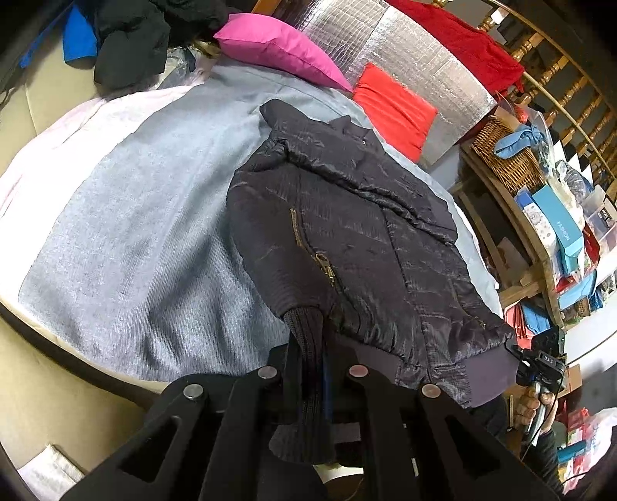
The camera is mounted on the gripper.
<question>Please give distance of the jacket at (366,251) from the red pillow at (393,104). Give it in centimeters.</question>
<answer>82.3 cm</answer>
<question>Compute the depth of the jacket at (366,251) in camera coordinates. Give it in centimeters.</question>
<answer>29.7 cm</answer>
<question>Which has the lower depth value, the red pillow at (393,104) or the bed at (135,231)?</question>
<answer>the bed</answer>
